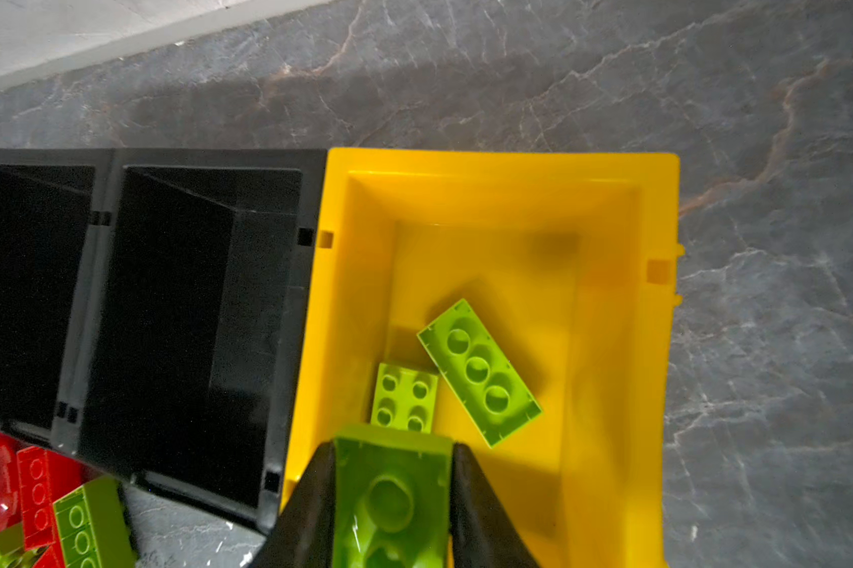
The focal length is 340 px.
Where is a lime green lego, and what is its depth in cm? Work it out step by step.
Pixel: (490, 388)
Endpoints: (453, 389), (504, 355)
Apparent size = √((504 - 453)² + (389 - 355)²) = 61 px
Real size ≈ 3.1 cm
Distance = focal length × real size / apparent size = 340 × 3.1 / 61 = 17.3 cm
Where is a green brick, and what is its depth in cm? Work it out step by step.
Pixel: (405, 392)
Endpoints: (375, 393), (434, 403)
Apparent size = √((434 - 375)² + (403 - 393)²) = 60 px
Real size ≈ 3.1 cm
Distance = focal length × real size / apparent size = 340 × 3.1 / 60 = 17.6 cm
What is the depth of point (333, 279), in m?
0.13
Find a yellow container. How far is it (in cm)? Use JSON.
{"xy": [543, 237], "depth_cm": 18.1}
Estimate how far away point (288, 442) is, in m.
0.13
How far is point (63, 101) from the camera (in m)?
0.31
